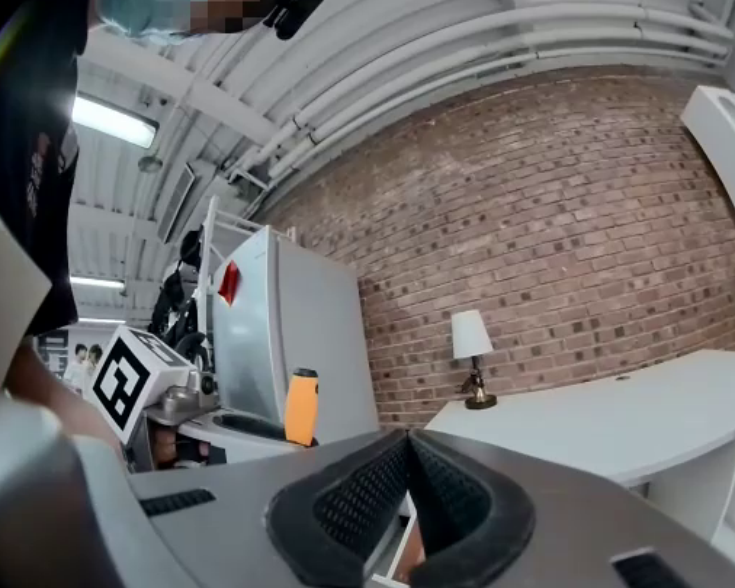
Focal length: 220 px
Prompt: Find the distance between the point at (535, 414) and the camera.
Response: about 49.9 centimetres

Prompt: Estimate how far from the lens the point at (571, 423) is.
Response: about 36.4 centimetres

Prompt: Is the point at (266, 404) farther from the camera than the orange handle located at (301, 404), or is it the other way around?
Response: the point at (266, 404)

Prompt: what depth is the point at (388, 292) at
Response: about 119.8 centimetres

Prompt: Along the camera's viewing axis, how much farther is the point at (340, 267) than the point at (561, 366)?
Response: about 49.1 centimetres

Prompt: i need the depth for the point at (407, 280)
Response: about 114.3 centimetres

